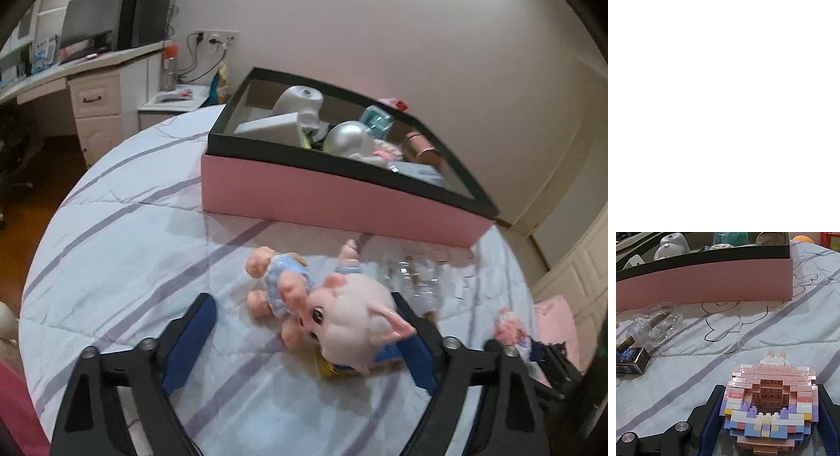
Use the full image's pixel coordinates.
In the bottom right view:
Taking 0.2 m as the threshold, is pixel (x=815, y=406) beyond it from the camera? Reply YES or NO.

NO.

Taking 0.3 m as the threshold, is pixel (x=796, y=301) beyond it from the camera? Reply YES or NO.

NO.

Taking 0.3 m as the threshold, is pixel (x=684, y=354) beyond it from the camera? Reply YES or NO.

NO.

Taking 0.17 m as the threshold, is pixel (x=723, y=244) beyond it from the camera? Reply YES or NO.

YES.

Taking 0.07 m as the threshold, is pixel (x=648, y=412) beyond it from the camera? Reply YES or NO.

YES.

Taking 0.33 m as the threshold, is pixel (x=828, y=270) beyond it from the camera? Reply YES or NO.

NO.

